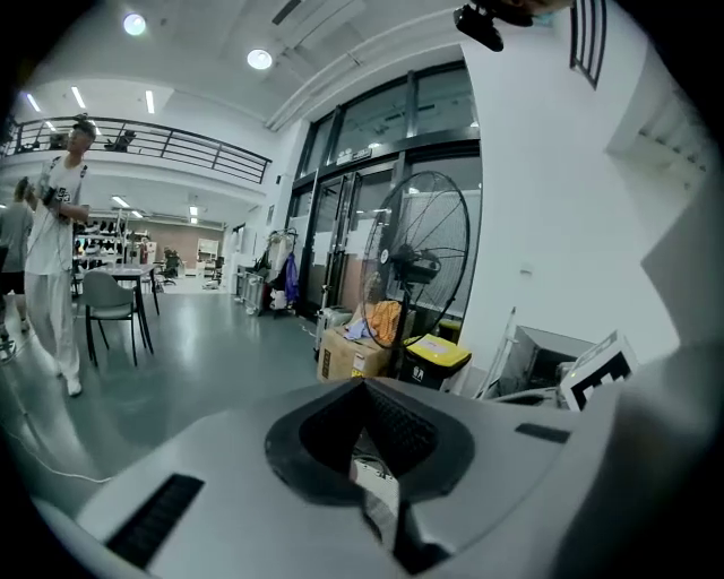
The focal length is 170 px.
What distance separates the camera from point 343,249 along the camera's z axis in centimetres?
241.9

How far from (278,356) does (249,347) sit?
0.391 metres

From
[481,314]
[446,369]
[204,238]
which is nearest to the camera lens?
[446,369]

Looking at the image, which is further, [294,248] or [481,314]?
[294,248]

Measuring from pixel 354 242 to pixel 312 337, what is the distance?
144.4cm

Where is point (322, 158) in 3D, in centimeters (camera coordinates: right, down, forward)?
(-71.0, -260.1, 279.4)

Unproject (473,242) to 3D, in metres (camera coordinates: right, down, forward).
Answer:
(1.083, -0.475, 1.421)

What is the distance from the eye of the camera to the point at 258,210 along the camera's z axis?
402.1cm

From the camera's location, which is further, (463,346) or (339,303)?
(339,303)

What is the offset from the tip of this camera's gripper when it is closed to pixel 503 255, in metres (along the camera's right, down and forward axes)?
(1.046, -0.327, 0.908)

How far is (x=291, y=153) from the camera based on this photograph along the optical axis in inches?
122.75

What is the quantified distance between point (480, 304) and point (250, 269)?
3.934m

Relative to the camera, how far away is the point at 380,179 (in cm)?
206.9

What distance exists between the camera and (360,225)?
2.260 metres

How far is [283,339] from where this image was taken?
2.059 metres

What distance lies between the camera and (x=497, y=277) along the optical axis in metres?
1.054

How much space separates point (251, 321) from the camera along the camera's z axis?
2.422 m

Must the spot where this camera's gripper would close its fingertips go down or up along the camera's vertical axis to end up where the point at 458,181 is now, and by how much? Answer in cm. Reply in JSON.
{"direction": "up", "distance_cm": 127.3}

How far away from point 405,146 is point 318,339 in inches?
98.97

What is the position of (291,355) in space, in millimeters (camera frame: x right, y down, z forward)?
(-746, 694, 1737)

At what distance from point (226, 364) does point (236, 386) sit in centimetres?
34.8

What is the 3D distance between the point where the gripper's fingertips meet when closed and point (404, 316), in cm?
74.8

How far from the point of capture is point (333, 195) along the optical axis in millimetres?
2616

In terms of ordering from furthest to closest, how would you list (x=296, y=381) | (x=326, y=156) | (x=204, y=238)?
(x=204, y=238) → (x=326, y=156) → (x=296, y=381)

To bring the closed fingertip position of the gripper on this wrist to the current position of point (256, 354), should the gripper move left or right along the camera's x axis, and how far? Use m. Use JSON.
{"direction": "left", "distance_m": 1.100}

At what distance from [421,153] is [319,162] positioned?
6.850ft
